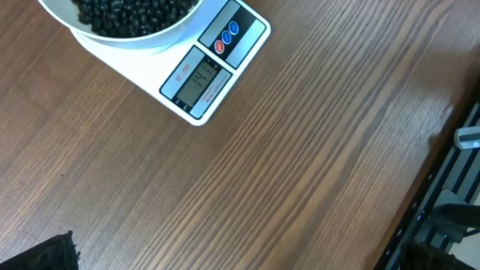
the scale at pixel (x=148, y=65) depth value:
379 millimetres
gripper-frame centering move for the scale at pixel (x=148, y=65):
107 millimetres left / 29 millimetres down
